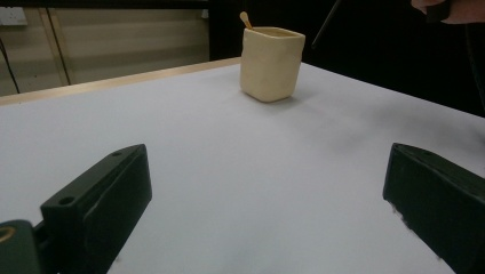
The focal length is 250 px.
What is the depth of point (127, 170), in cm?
7.6
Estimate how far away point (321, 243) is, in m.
0.203
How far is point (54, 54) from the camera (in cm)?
121.6
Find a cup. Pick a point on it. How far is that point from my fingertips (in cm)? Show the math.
Where the fingertips would meet: at (264, 153), depth ≈ 11.4 cm
Cup: at (273, 45), depth ≈ 37.2 cm
Ahead = object depth - fingertip depth = 37.2 - 11.4 = 25.8 cm
Right of the fingertips ≈ 3.7 cm
Down from the fingertips ≈ -14.6 cm
Total distance = sqrt(ahead^2 + right^2 + down^2) = sqrt(25.8^2 + 3.7^2 + (-14.6)^2) = 29.9 cm
